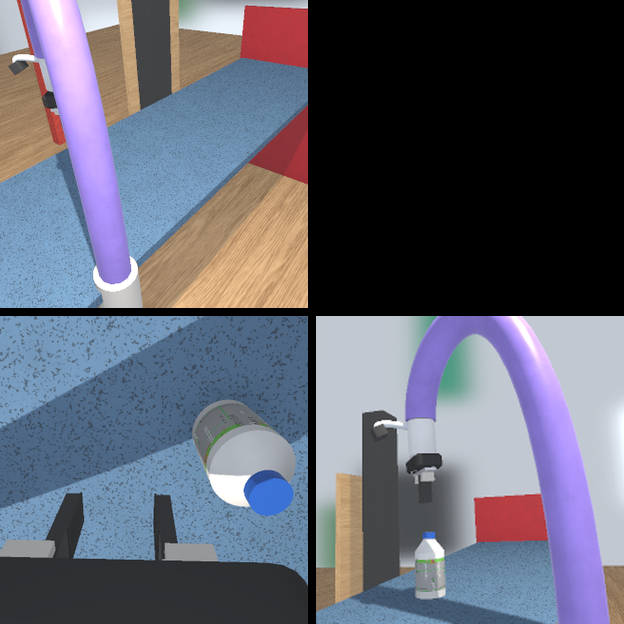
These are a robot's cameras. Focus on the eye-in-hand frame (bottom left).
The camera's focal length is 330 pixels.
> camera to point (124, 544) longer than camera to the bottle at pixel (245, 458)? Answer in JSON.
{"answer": true}
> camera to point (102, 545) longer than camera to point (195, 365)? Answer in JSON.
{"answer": true}
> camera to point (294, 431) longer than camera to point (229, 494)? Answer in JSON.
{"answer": true}
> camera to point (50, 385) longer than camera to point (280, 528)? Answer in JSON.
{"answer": false}
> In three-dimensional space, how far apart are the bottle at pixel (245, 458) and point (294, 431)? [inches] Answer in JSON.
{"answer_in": 5.7}
